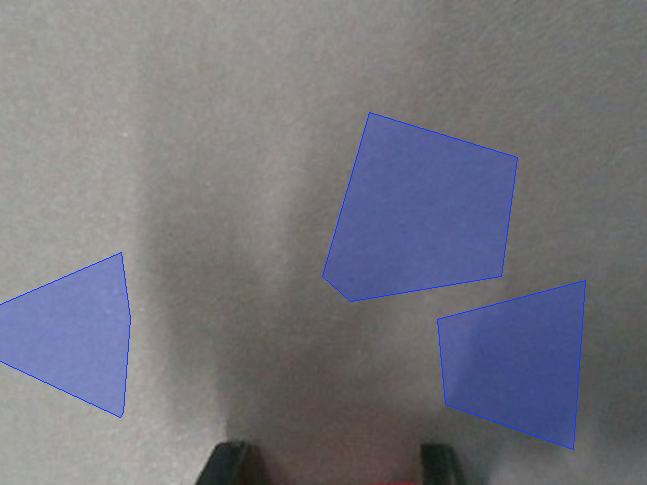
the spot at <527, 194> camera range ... 143 mm
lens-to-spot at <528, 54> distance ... 138 mm
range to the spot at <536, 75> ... 139 mm
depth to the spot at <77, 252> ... 154 mm
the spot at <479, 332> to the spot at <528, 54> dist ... 55 mm
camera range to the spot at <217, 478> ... 145 mm
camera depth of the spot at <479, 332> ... 149 mm
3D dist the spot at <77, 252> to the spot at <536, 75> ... 98 mm
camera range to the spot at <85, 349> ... 158 mm
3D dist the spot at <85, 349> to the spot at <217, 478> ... 40 mm
